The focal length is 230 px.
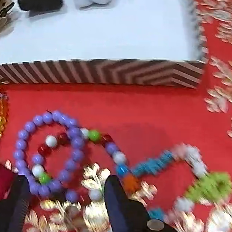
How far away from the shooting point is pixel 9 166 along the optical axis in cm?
17.8

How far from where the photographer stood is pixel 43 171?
169 millimetres

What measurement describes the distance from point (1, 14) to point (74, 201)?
24.6 cm

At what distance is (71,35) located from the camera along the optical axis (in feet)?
0.768

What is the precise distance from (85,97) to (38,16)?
0.144 metres

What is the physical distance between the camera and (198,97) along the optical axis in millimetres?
190

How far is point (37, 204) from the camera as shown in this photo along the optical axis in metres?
0.163

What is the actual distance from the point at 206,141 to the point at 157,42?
10.6cm

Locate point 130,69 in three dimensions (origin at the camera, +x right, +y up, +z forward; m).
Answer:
(0.012, 0.036, 0.174)

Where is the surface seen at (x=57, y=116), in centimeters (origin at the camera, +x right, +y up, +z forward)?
(-4.8, -0.1, 18.2)

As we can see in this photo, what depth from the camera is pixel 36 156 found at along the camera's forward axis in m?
0.173

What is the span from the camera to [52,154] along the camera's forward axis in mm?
179

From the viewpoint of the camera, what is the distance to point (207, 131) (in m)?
0.176

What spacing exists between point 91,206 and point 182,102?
0.112m

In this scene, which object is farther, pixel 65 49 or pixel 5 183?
pixel 65 49

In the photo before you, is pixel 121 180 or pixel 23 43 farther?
pixel 23 43

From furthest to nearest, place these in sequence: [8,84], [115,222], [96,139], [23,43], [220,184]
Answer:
[23,43] > [8,84] > [96,139] > [220,184] > [115,222]
